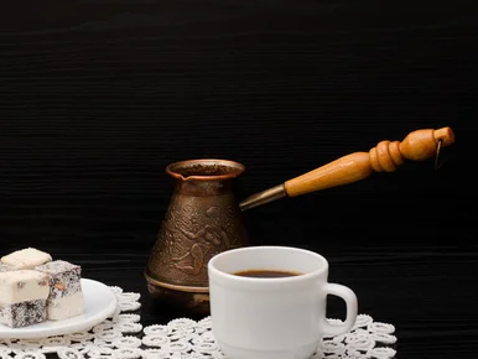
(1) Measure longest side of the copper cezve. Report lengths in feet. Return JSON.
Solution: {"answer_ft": 0.8}
